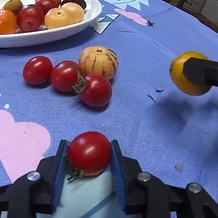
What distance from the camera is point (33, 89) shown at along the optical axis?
6.22 inches

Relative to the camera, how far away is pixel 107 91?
15.0 cm

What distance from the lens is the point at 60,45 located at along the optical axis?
20.6 cm

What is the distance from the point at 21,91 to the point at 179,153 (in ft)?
0.539

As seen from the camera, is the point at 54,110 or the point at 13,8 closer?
the point at 54,110

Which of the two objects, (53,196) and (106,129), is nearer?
(53,196)

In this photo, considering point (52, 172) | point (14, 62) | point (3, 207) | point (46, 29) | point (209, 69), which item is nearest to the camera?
point (3, 207)

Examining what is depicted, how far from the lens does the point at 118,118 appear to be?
0.159 meters

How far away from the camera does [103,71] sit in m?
0.161

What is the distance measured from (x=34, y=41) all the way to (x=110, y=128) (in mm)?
131

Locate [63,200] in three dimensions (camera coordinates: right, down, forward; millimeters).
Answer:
(-30, 64, 103)

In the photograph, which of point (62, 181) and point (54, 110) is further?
point (54, 110)

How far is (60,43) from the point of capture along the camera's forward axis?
207mm

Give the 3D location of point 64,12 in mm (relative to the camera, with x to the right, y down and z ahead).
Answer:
(-58, -133, 203)

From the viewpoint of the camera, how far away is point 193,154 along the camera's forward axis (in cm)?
14.9

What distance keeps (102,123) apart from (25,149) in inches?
2.78

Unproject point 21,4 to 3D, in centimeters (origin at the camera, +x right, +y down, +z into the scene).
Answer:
(-12.1, -14.9, 18.6)

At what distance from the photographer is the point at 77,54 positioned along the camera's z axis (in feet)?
0.664

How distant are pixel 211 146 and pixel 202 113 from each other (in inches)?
1.80

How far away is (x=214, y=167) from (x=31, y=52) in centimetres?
24.1

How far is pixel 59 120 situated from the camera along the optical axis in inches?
5.72

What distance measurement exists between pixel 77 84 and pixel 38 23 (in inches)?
5.03

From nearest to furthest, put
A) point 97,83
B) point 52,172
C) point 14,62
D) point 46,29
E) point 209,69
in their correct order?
1. point 52,172
2. point 209,69
3. point 97,83
4. point 14,62
5. point 46,29
